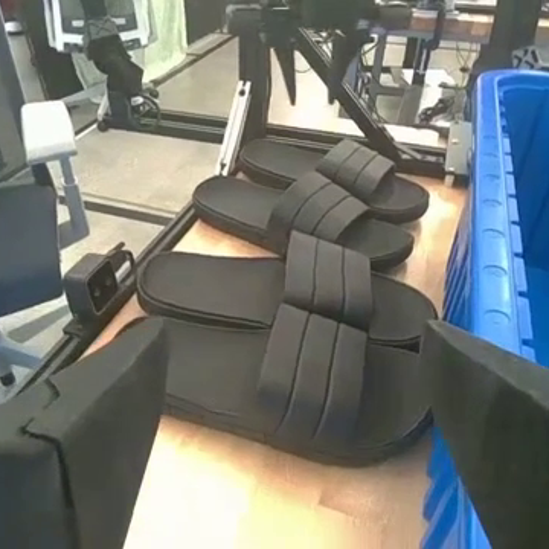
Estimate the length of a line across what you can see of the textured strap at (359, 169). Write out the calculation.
Physical size: about 7.5 cm
Endpoints: (331, 151), (380, 182)
Size in the image = sqrt((380 - 331)^2 + (182 - 151)^2) = 58 px
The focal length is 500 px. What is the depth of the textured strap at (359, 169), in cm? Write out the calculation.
Depth = focal length * physical size / size in the image = 500 * 7.5 / 58 = 64.7 cm
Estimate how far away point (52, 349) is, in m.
0.45
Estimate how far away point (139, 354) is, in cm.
8.7
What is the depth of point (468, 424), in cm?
8.8
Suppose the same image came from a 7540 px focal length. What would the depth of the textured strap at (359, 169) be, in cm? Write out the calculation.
Depth = focal length * physical size / size in the image = 7540 * 7.5 / 58 = 975.0 cm
